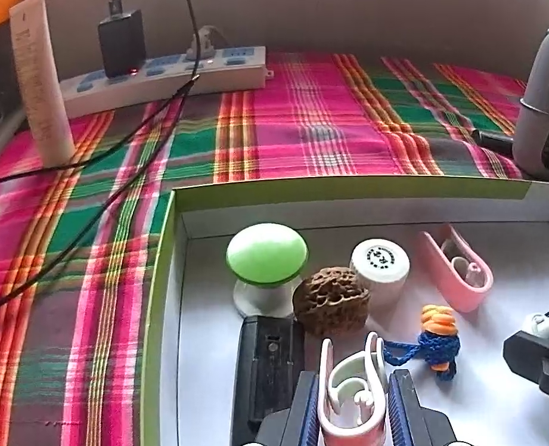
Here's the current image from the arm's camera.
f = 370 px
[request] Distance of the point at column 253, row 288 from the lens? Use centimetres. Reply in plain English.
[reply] The point at column 253, row 288 is at a depth of 15.6cm.
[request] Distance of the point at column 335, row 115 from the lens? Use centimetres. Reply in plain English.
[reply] The point at column 335, row 115 is at a depth of 30.6cm.
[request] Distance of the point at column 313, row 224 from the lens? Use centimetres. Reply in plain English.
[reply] The point at column 313, row 224 is at a depth of 19.6cm.
